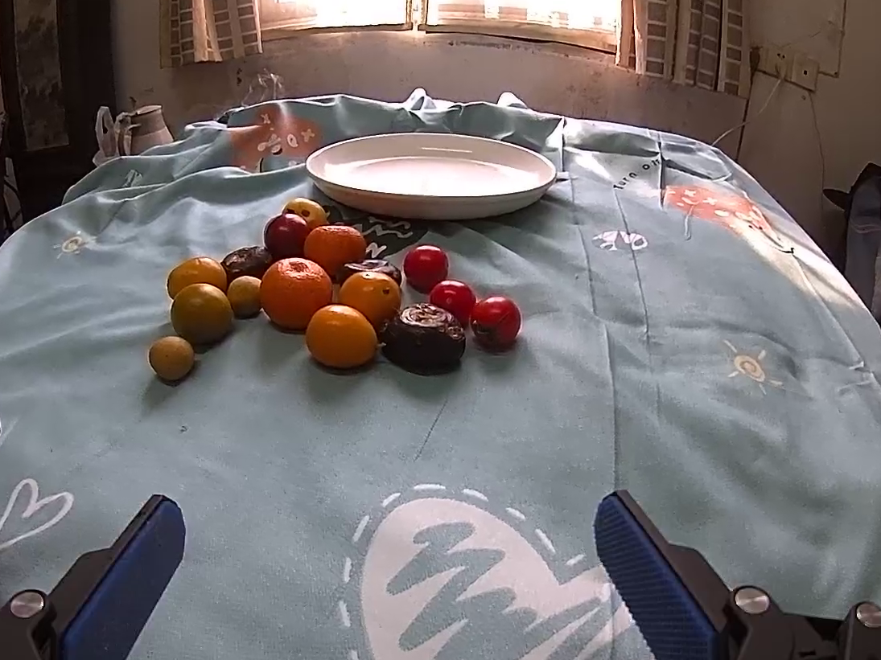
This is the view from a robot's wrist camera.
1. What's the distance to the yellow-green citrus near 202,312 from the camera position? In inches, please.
11.1 inches
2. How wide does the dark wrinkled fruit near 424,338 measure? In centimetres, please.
4.5 centimetres
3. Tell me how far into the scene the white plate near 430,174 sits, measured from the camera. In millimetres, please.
518 millimetres
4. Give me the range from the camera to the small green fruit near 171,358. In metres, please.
0.262 metres
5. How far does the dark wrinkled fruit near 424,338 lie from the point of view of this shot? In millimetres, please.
266 millimetres
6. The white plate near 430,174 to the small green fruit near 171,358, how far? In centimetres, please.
36.6 centimetres
